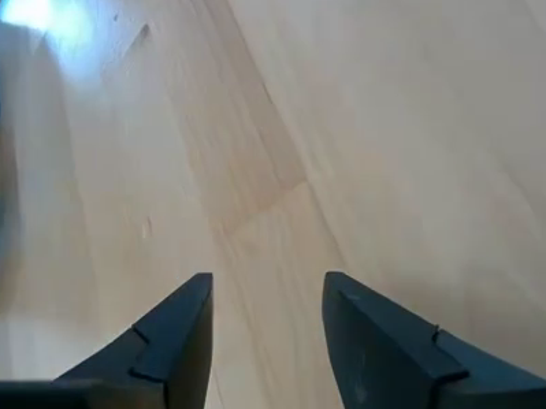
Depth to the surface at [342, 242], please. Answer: The z-distance from the camera to the surface at [342, 242] is 13.2 cm.
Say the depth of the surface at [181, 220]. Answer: The camera is separated from the surface at [181, 220] by 18.4 cm.
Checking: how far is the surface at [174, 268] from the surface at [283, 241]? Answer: The actual distance between the surface at [174, 268] and the surface at [283, 241] is close to 6.0 cm.
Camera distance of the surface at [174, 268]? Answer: As far as I can tell, the surface at [174, 268] is 18.3 cm from the camera.
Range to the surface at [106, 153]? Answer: The camera is separated from the surface at [106, 153] by 23.8 cm.
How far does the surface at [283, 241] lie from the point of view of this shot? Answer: The surface at [283, 241] is at a depth of 14.6 cm.
